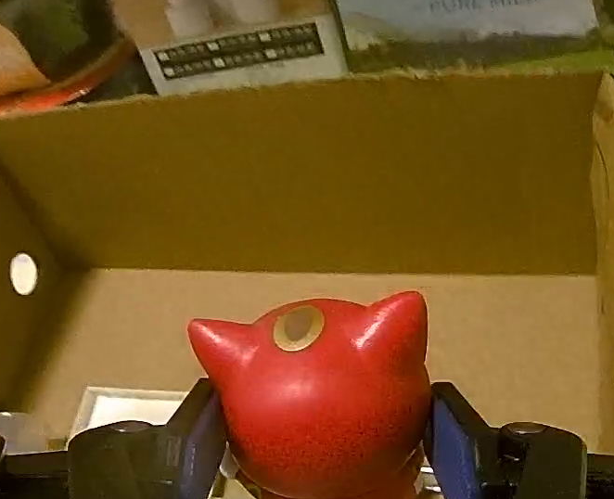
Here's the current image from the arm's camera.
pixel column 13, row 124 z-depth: 13.4 inches
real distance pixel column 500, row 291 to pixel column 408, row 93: 4.9 inches
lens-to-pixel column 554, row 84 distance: 9.9 inches
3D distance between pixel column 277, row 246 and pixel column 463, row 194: 4.2 inches
